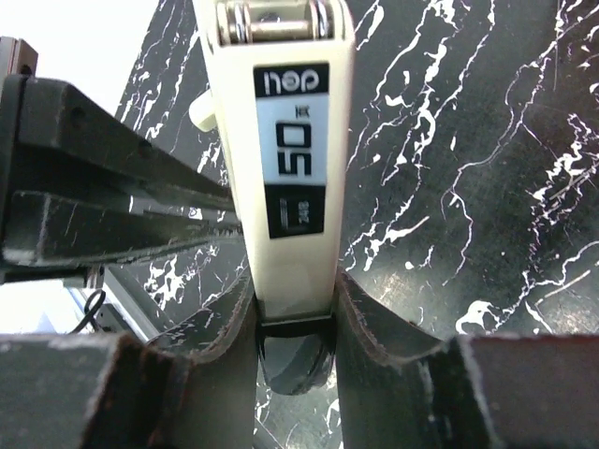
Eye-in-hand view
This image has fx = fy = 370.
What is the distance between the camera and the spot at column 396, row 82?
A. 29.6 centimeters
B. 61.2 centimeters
A. 29.6 centimeters
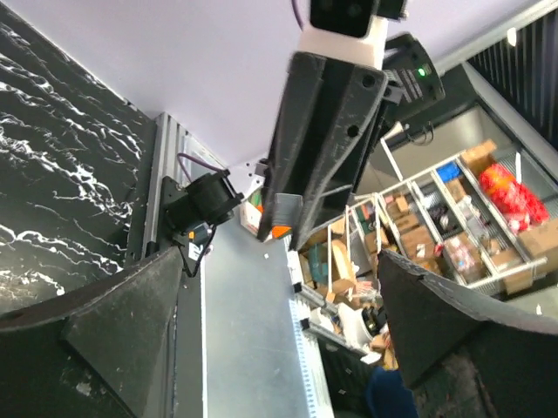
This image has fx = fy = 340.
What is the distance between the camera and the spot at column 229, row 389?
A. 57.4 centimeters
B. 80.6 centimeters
A. 57.4 centimeters
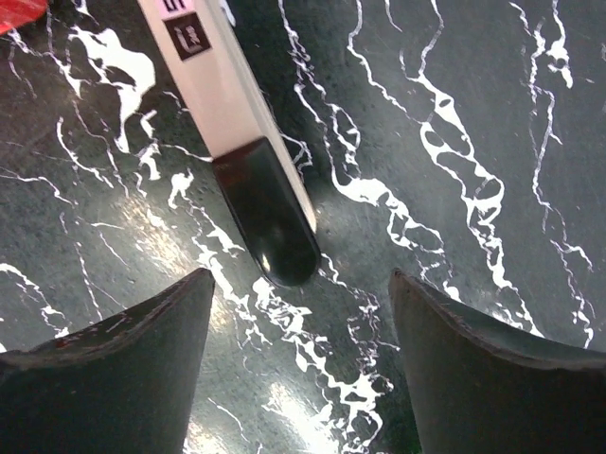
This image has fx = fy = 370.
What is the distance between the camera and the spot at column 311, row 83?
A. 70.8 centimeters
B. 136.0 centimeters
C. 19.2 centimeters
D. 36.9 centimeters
C. 19.2 centimeters
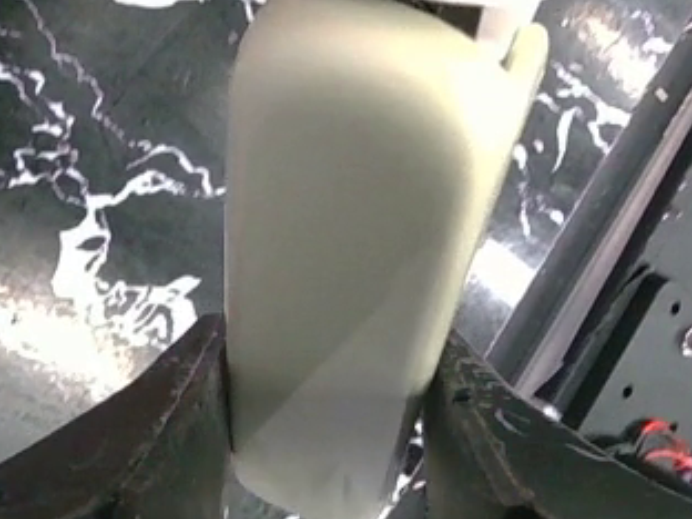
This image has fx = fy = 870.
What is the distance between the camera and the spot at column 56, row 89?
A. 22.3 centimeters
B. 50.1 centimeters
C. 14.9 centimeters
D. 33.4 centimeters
A. 22.3 centimeters
